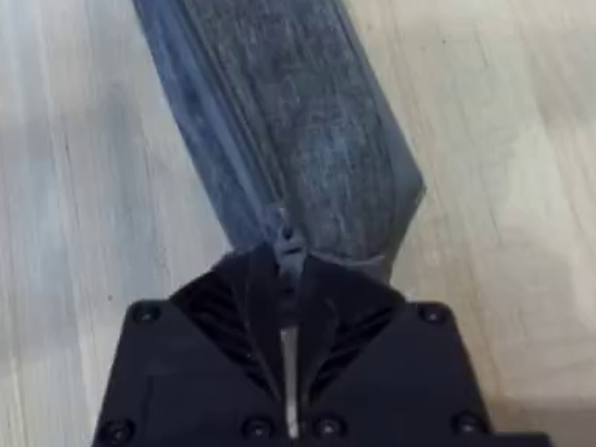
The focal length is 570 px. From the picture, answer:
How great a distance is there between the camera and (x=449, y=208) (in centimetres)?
24.9

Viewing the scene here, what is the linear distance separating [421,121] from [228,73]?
0.09m

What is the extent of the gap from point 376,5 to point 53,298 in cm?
21.6

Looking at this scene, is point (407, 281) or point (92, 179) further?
point (92, 179)

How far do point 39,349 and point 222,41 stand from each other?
0.592ft

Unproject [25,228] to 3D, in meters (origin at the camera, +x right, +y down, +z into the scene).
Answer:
(-0.144, 0.003, 0.297)

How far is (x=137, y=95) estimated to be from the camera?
294 millimetres

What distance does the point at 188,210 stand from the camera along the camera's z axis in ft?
0.91

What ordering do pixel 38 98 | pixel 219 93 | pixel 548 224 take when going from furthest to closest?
pixel 38 98, pixel 548 224, pixel 219 93

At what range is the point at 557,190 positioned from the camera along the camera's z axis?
240mm

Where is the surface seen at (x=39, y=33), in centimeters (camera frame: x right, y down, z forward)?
(-14.4, -10.6, 31.5)

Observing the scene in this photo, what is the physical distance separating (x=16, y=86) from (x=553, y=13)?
10.84 inches

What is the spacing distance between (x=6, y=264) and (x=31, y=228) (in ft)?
0.08

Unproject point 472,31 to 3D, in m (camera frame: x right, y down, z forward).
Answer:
(0.079, -0.087, 0.259)

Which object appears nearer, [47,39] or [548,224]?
[548,224]

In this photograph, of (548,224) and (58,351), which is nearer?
(548,224)

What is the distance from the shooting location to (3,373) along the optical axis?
11.28 inches

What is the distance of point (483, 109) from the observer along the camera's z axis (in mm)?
252

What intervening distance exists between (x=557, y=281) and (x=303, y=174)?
0.11 meters

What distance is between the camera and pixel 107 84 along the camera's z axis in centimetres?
29.9

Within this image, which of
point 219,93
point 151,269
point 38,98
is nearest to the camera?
point 219,93

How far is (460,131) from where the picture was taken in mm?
253

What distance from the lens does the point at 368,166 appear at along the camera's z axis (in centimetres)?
22.8
